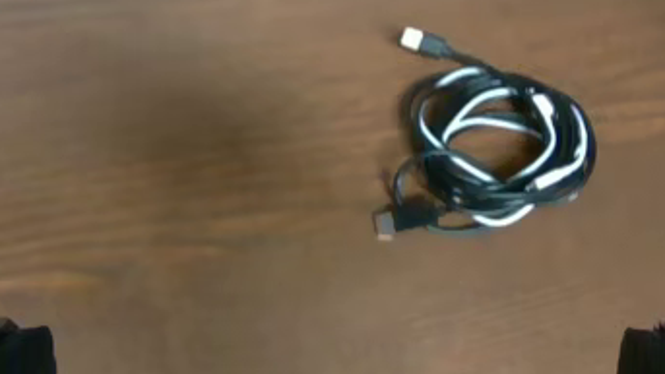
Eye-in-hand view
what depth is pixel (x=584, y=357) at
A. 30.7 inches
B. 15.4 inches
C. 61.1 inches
B. 15.4 inches
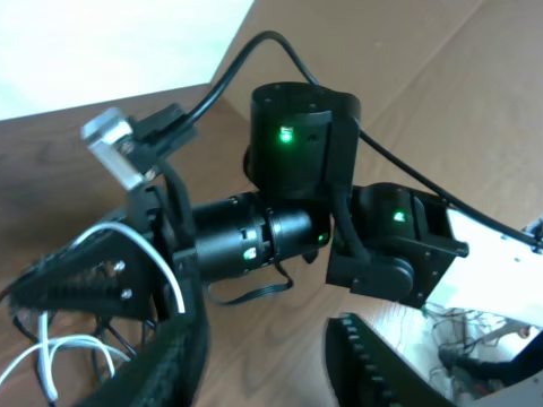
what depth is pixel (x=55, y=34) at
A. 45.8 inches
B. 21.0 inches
B. 21.0 inches
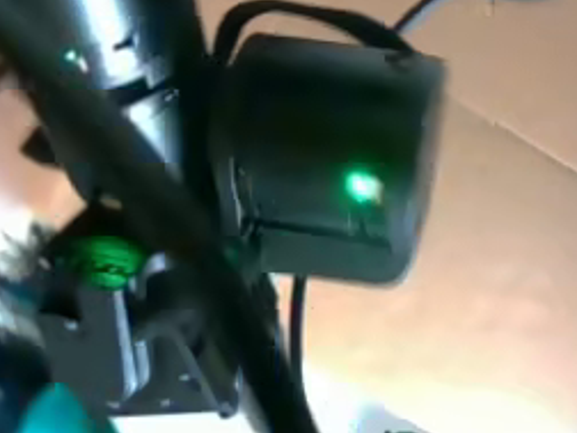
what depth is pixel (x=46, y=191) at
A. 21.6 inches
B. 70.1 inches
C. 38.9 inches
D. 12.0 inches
C. 38.9 inches
